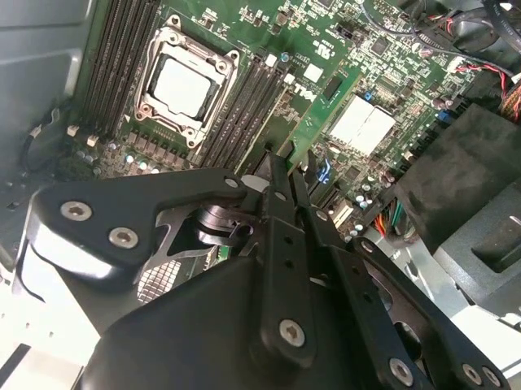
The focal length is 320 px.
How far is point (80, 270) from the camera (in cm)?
7.0
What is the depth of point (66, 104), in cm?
30.9
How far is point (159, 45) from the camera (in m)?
0.275
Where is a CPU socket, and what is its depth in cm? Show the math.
Pixel: (187, 81)
Opposite edges: (160, 123), (202, 44)
Size in the image = √((202 − 160)² + (123 − 44)²) = 89 px
Real size ≈ 8.2 cm
Depth = focal length × real size ÷ size in the image = 320 × 8.2 ÷ 89 = 29.5 cm
